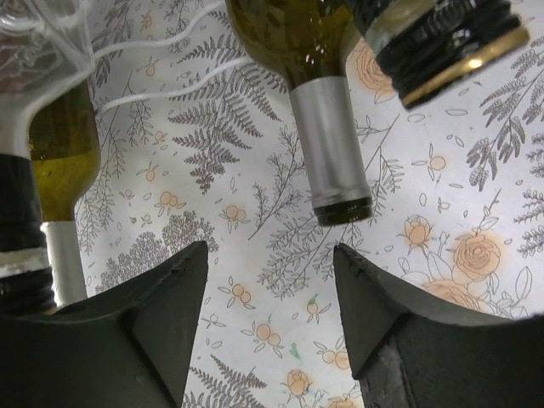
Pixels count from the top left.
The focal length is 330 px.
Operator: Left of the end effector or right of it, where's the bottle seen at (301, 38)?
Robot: right
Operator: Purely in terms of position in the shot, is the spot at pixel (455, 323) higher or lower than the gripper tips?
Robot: lower
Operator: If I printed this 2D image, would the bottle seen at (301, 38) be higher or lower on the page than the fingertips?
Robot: higher
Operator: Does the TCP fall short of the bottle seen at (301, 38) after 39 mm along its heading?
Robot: yes
